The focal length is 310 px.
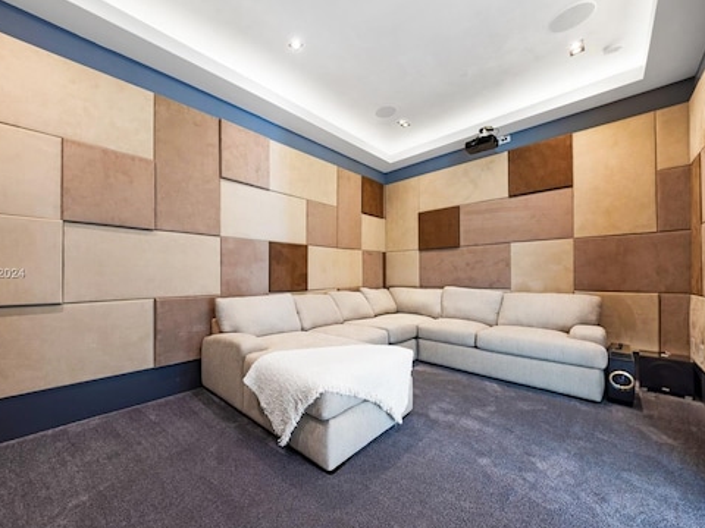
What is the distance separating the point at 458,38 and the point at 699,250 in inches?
106

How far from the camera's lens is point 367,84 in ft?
11.5

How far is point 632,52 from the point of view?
11.0 ft

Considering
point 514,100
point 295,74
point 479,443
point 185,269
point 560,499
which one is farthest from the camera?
point 514,100

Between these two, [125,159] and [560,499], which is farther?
[125,159]

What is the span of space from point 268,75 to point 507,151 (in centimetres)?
312

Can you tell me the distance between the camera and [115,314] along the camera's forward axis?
2202mm

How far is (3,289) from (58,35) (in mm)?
1861

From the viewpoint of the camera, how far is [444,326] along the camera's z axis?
389cm

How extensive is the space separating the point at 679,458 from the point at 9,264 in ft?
14.1

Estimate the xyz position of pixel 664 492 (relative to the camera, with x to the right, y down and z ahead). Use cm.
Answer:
(152, 115, 179)

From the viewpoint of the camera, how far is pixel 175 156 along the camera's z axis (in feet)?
8.72

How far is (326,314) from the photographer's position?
3.77 metres

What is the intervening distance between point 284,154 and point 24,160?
7.98 ft

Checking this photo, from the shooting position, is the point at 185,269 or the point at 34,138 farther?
the point at 185,269

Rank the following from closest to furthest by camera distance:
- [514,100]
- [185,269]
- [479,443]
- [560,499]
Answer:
[560,499]
[479,443]
[185,269]
[514,100]

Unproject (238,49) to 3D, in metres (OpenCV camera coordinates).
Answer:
(-1.07, -1.94, 2.77)

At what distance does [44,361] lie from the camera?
1.83m

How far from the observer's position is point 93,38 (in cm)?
217

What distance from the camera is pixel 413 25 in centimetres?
271

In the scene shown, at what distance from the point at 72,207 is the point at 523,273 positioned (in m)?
4.72

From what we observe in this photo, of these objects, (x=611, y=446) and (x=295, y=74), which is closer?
(x=611, y=446)

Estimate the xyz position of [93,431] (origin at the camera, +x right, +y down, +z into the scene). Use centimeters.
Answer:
(-181, 117, 187)
